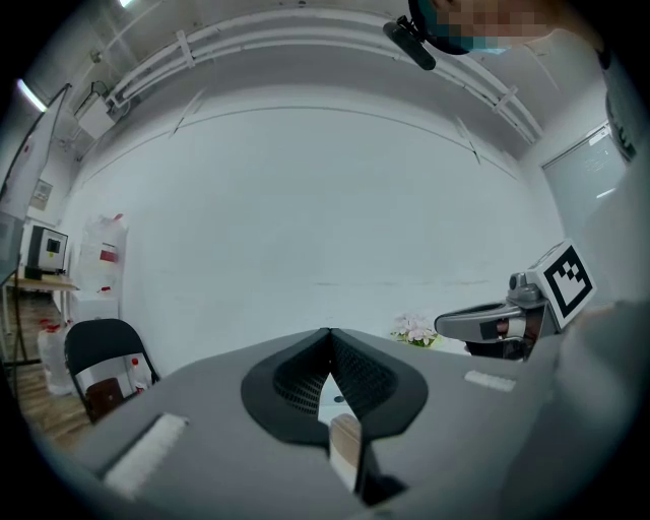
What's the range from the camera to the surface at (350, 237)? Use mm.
About 631 mm from the camera.
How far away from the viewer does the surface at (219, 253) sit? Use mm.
Its depth is about 573 mm.
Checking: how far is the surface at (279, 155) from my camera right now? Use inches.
I'd estimate 26.3 in.
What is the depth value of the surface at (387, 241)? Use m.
Somewhere near 0.644 m.
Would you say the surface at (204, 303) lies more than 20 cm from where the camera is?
Yes.
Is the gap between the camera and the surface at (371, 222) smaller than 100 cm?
Yes.
